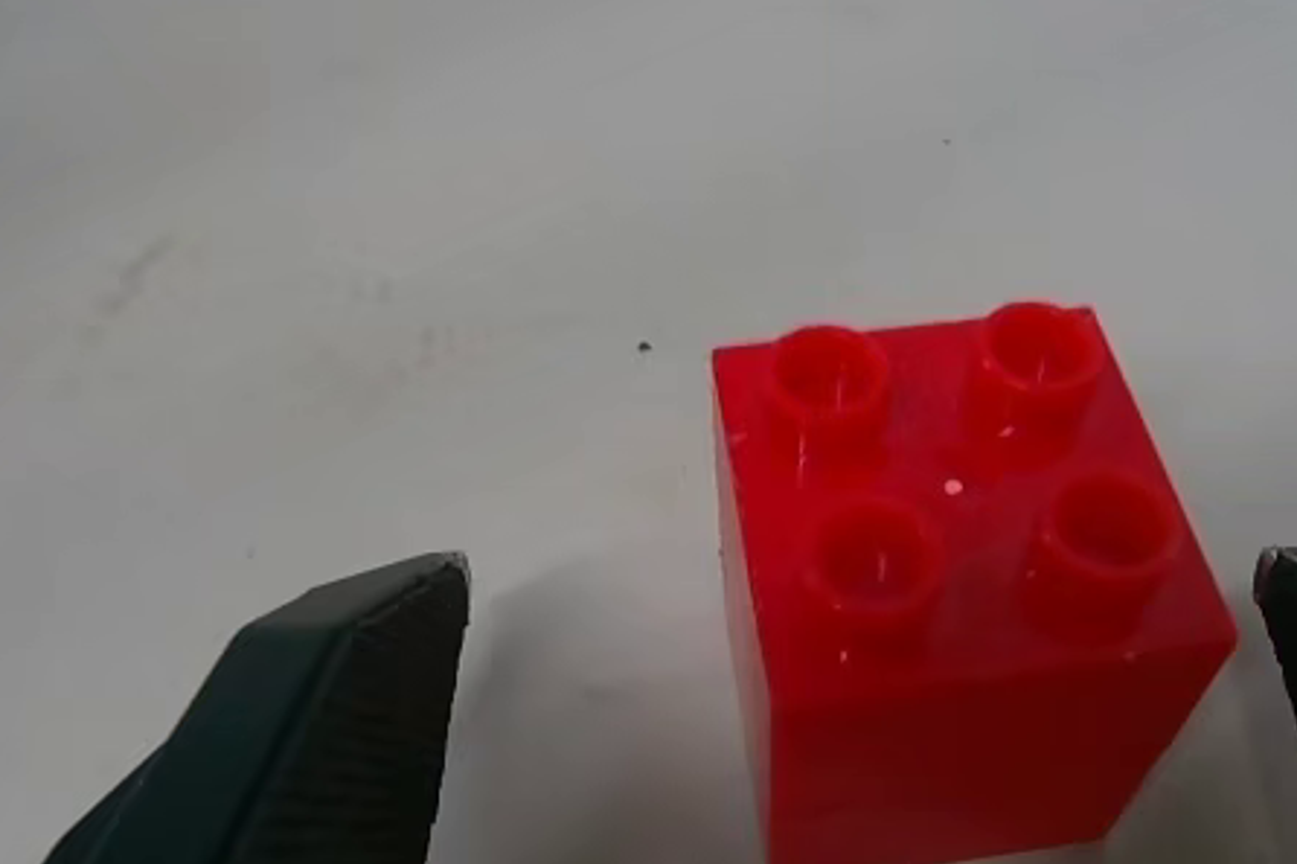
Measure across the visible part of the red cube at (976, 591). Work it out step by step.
Real span ≈ 4.6 cm
Endpoints: (934, 325), (1017, 851)
Span in pixels = √((1017 - 934)² + (851 - 325)²) = 533 px
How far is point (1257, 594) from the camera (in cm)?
9.8
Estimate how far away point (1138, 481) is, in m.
0.085
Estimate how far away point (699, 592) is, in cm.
11.8
